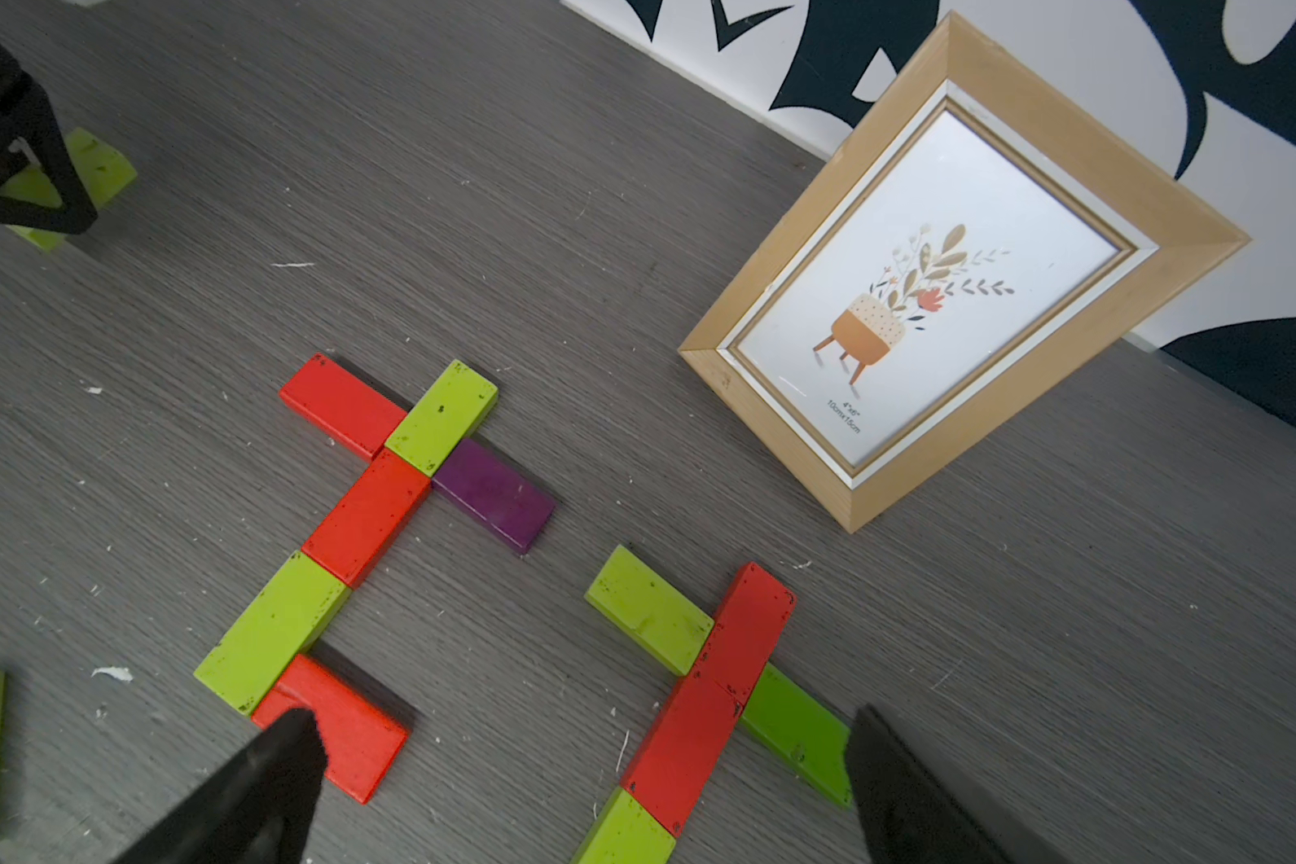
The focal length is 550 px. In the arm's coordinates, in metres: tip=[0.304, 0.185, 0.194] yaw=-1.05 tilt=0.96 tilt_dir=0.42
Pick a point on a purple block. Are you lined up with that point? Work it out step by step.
Purple block: pixel (480, 482)
Where the gripper would land if lowered vertically: (542, 732)
Error right in the picture ≈ -0.038 m
Error up in the picture ≈ 0.105 m
Picture right, in the arm's axes = (cos(yaw), sin(yaw)) = (cos(-1.05), sin(-1.05)) = (0.498, -0.867)
Picture up, in the arm's axes = (-sin(yaw), cos(yaw)) = (0.867, 0.498)
Move = error right × picture right + error up × picture up = -0.038 × (0.498, -0.867) + 0.105 × (0.867, 0.498) = (0.072, 0.085) m
Target = tip + move = (0.304, 0.185) + (0.072, 0.085) = (0.376, 0.270) m
Length of the move = √(0.072² + 0.085²) = 0.111 m
Lined up (within 0.02 m)? 0.111 ≥ 0.02, so no
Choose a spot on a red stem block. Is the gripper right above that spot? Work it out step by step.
Red stem block: pixel (686, 739)
Where the gripper would land if lowered vertically: (542, 732)
Error right in the picture ≈ 0.065 m
Error up in the picture ≈ -0.001 m
Picture right, in the arm's axes = (cos(yaw), sin(yaw)) = (cos(-1.05), sin(-1.05)) = (0.498, -0.867)
Picture up, in the arm's axes = (-sin(yaw), cos(yaw)) = (0.867, 0.498)
Move = error right × picture right + error up × picture up = 0.065 × (0.498, -0.867) + (-0.001) × (0.867, 0.498) = (0.032, -0.057) m
Target = tip + move = (0.304, 0.185) + (0.032, -0.057) = (0.336, 0.128) m
Length of the move = √(0.032² + (-0.057)²) = 0.065 m
Lined up (within 0.02 m)? 0.065 ≥ 0.02, so no
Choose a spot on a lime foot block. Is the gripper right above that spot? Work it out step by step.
Lime foot block: pixel (284, 621)
Where the gripper would land if lowered vertically: (542, 732)
Error right in the picture ≈ -0.116 m
Error up in the picture ≈ 0.040 m
Picture right, in the arm's axes = (cos(yaw), sin(yaw)) = (cos(-1.05), sin(-1.05)) = (0.498, -0.867)
Picture up, in the arm's axes = (-sin(yaw), cos(yaw)) = (0.867, 0.498)
Move = error right × picture right + error up × picture up = -0.116 × (0.498, -0.867) + 0.040 × (0.867, 0.498) = (-0.023, 0.120) m
Target = tip + move = (0.304, 0.185) + (-0.023, 0.120) = (0.281, 0.305) m
Length of the move = √((-0.023)² + 0.120²) = 0.122 m
Lined up (within 0.02 m)? 0.122 ≥ 0.02, so no
